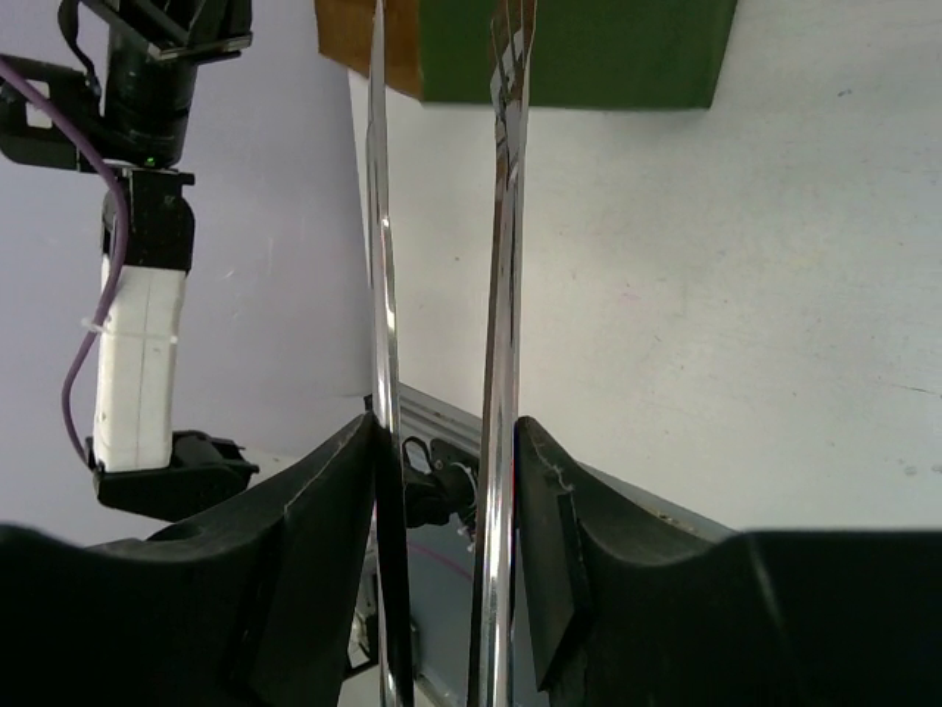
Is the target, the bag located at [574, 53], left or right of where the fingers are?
For the bag located at [574, 53], it's right.
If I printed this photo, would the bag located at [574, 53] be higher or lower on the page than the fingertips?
In the photo, the bag located at [574, 53] appears higher than the fingertips.
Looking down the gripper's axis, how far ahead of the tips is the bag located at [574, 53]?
Roughly 0.276 m.
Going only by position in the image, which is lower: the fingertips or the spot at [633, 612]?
The spot at [633, 612] is lower in the image.
